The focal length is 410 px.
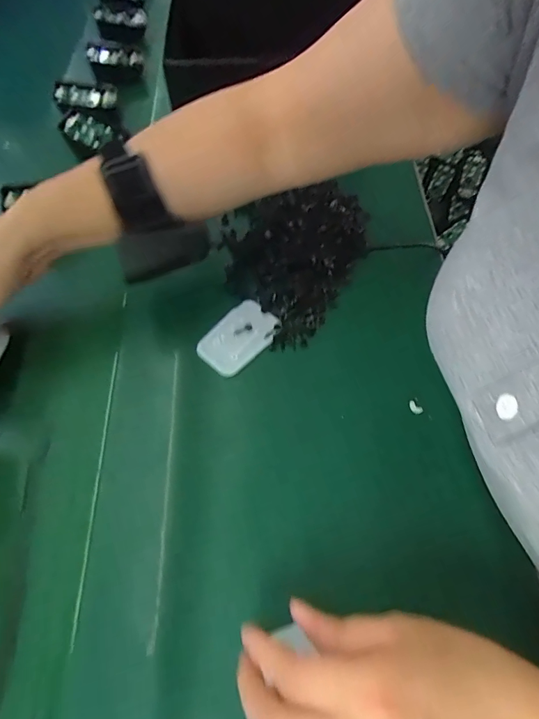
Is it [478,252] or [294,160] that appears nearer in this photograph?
[478,252]

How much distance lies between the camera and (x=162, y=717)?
24.1cm

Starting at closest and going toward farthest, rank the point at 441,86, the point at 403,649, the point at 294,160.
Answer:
the point at 403,649 → the point at 441,86 → the point at 294,160

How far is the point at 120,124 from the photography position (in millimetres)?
489

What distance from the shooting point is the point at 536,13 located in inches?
6.82

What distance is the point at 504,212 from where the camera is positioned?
204 millimetres

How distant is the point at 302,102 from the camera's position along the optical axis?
0.917 feet

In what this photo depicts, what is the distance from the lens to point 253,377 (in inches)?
13.44

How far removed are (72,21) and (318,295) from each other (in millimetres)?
925

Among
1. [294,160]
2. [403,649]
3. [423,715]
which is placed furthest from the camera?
[294,160]

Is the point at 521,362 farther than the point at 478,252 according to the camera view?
No

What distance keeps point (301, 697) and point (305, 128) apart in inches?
12.96

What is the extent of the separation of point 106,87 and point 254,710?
60.4cm

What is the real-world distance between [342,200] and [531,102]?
0.24 meters

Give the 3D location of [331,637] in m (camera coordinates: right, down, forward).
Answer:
(0.031, 0.141, 0.208)

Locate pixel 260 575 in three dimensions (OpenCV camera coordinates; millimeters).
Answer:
(-7, 155, 295)

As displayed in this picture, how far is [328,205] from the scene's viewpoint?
0.41 meters

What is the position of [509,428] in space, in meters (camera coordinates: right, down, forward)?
(0.109, 0.032, 0.187)

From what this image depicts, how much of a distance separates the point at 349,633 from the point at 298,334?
0.721 feet

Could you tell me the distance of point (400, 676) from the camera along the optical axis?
178mm

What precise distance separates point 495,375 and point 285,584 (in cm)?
20.6

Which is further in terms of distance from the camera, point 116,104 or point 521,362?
point 116,104

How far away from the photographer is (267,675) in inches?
7.94
